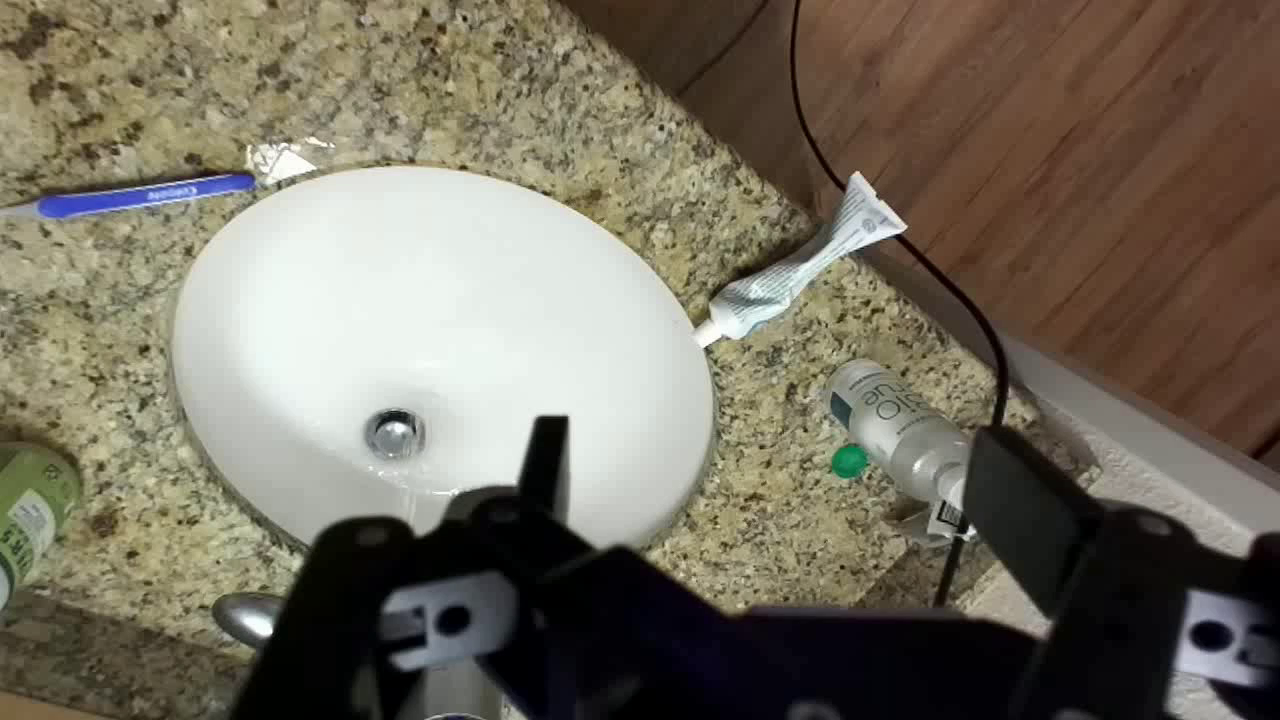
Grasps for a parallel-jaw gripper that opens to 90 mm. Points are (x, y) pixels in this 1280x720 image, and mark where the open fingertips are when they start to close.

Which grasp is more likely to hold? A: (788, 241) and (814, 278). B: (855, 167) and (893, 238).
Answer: A

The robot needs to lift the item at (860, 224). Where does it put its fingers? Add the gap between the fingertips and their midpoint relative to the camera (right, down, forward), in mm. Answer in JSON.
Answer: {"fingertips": [[773, 245], [809, 289]], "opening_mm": 47, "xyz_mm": [111, -69, 533]}

